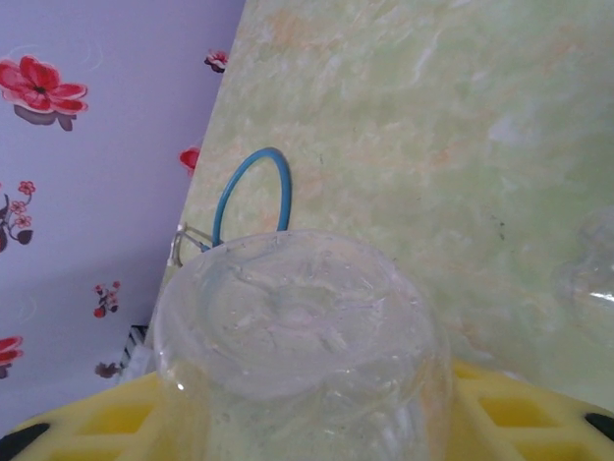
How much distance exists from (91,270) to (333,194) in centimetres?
48.4

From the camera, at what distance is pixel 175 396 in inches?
2.84

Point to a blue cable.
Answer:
(268, 152)

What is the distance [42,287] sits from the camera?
1.956 ft

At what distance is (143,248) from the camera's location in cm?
67.0

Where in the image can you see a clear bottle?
(301,307)

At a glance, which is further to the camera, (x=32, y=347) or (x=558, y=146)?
(x=32, y=347)

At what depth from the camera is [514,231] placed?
0.22 m

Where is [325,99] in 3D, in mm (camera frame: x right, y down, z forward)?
(19, -132, 385)

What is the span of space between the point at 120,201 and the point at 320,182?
1.360 ft

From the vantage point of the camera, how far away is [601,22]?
20.9 cm

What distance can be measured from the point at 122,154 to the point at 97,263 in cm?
18.5

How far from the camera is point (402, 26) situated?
1.064 ft

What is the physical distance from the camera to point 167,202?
0.67 metres

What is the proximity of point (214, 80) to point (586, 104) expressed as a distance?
0.59m

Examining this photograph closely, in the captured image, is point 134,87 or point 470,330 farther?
point 134,87

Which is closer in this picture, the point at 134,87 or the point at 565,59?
the point at 565,59

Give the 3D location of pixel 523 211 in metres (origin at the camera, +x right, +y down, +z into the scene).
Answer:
(0.126, -0.011, 0.221)

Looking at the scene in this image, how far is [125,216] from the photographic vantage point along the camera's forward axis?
64.0cm
